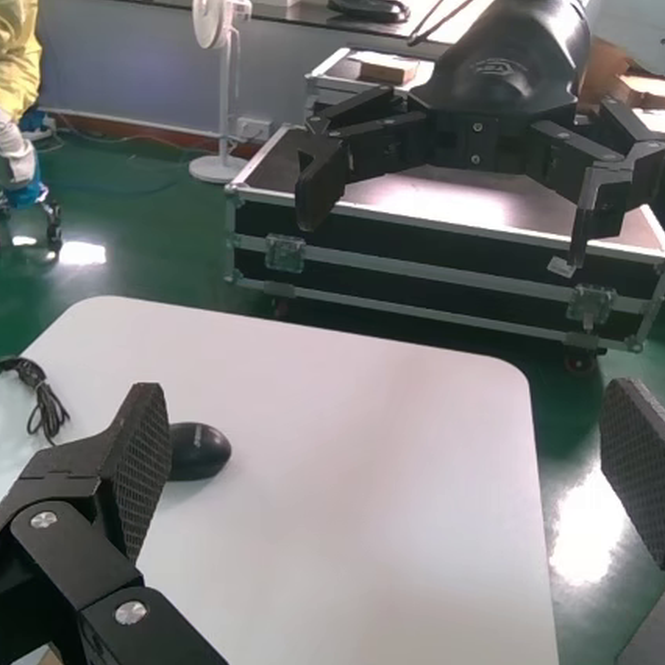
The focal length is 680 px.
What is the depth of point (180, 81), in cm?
345.8
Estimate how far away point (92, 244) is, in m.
2.516
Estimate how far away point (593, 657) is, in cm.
128.6
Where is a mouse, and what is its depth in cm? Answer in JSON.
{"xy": [203, 451], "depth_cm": 61.7}
